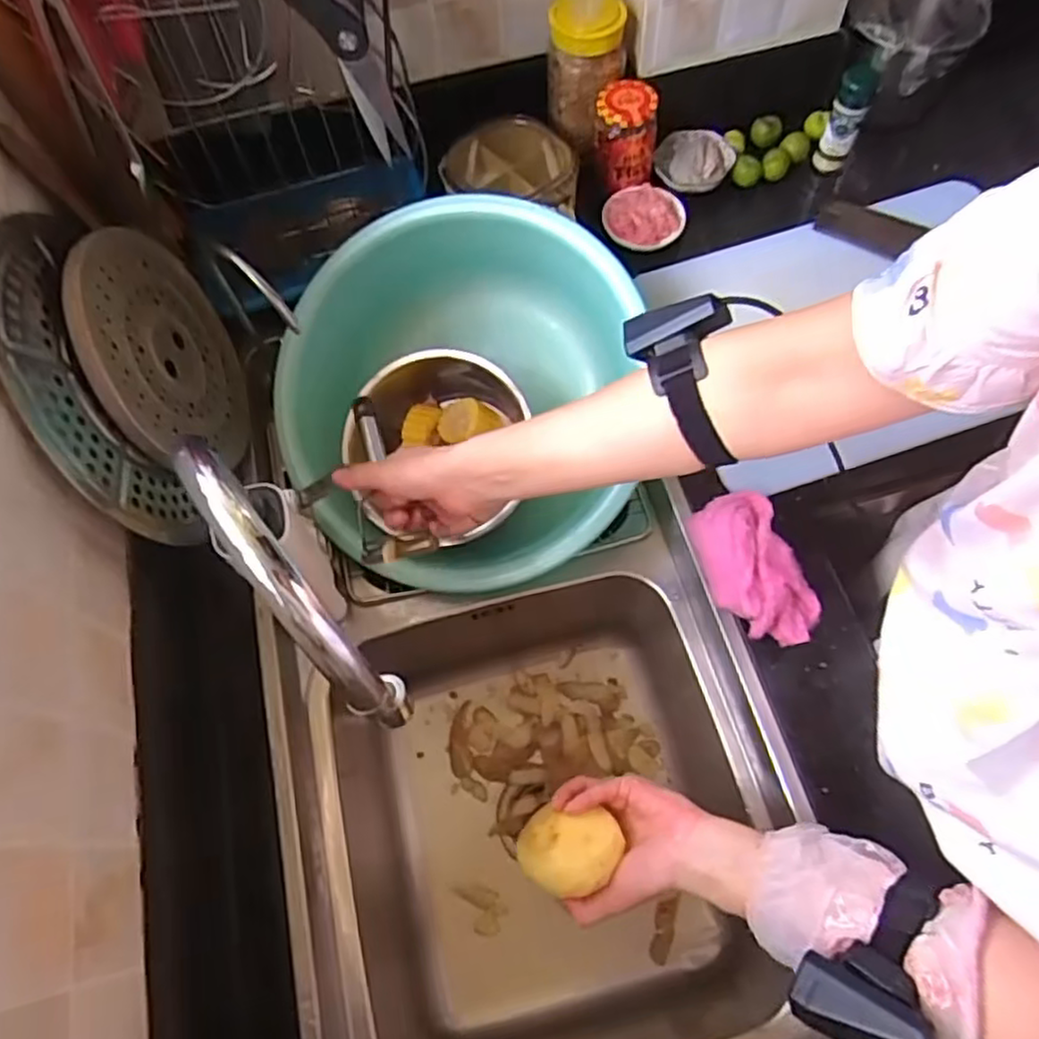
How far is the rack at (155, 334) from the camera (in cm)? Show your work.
Endpoints: (111, 227), (231, 469)
Physical span ~ 24.8 cm
Span in the image = sqrt((231 - 111)**2 + (469 - 227)**2) = 270 px
Focal length ~ 710 px
Depth = focal length * physical span / span in the image = 710 * 24.8 / 270 = 65.2 cm
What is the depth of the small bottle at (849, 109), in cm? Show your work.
Endpoints: (868, 59), (824, 174)
Physical span ~ 14.1 cm
Span in the image = sqrt((868 - 824)**2 + (174 - 59)**2) = 123 px
Depth = focal length * physical span / span in the image = 710 * 14.1 / 123 = 81.4 cm
